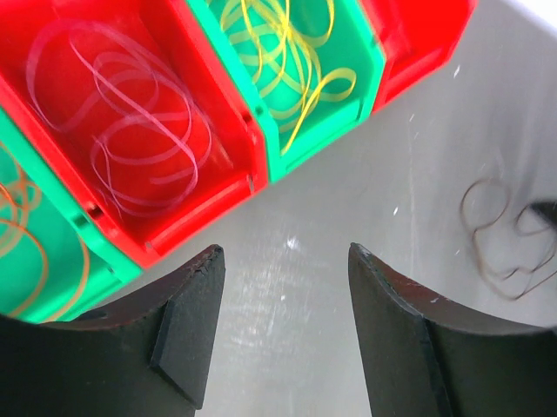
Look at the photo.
Q1. How far away from the viewer does the surface at 536,129 sit?
A1. 0.458 m.

Q2. How distant is the surface at 536,129 from the surface at 458,173?
A2. 0.157 m.

Q3. I'm wondering how far the surface at 207,210 is from the surface at 159,393.
A3. 0.188 m.

Q4. camera to the surface at 504,236 distance pls
A4. 0.448 m.

Q5. From this vantage point, how far off is the surface at 159,393?
A5. 0.076 m.

Q6. Pick the nearer of the surface at 295,241 and the surface at 207,210.
A6. The surface at 207,210.

Q7. what depth is the surface at 458,173 at
A7. 0.408 m.

